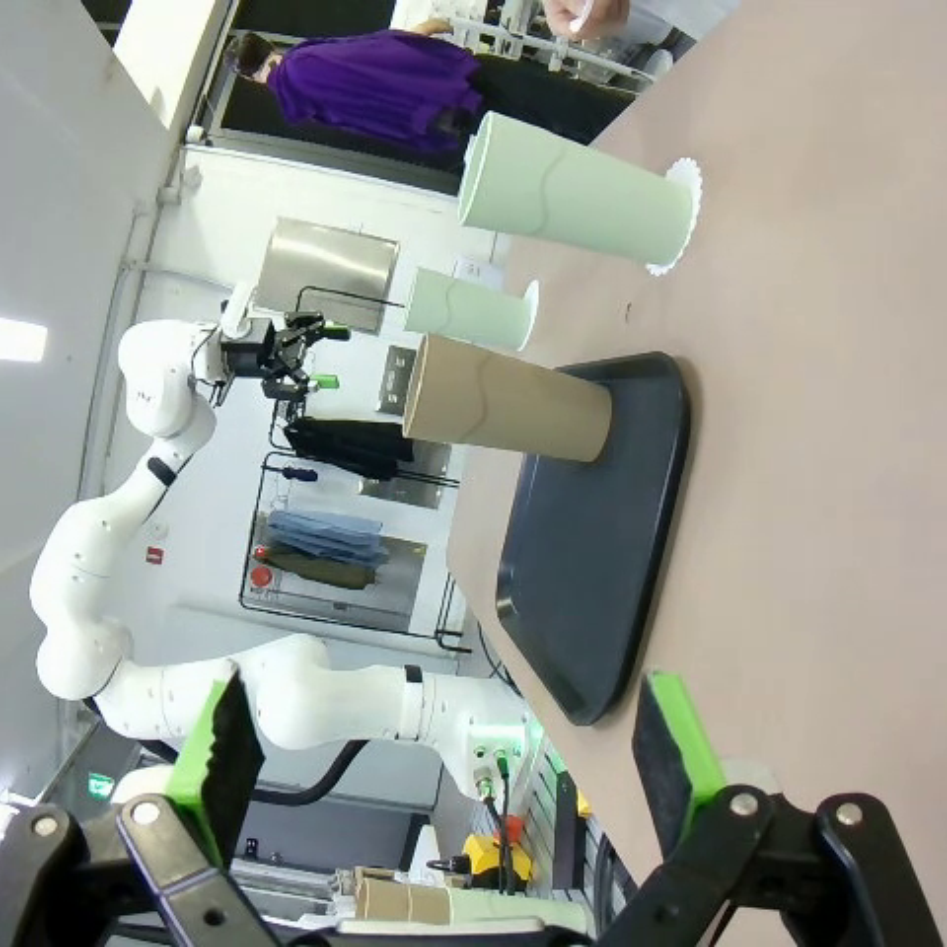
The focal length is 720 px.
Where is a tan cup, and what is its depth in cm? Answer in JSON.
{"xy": [472, 395], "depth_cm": 53.1}
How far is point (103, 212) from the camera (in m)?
3.251
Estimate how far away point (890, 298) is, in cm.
25.6
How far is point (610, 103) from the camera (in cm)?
215.8
